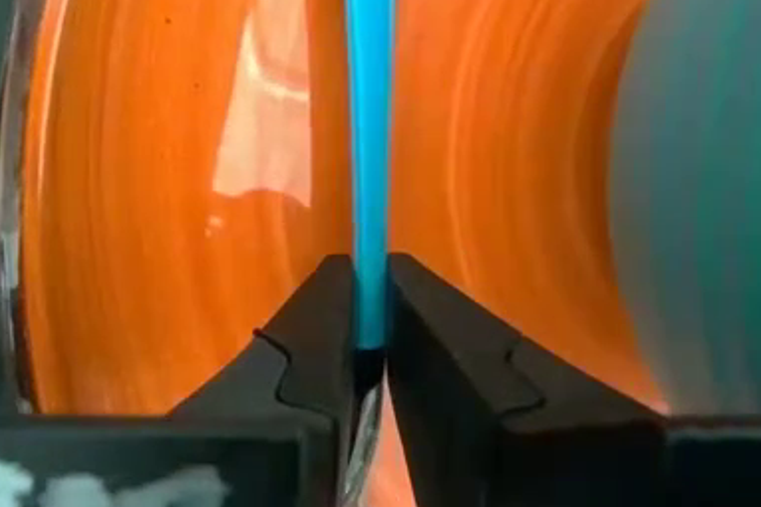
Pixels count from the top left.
The TCP reaches the plate at column 179, row 108 after a tool-frame translation of 2.8 centimetres to the left, 3.1 centimetres up and 0.6 centimetres back.
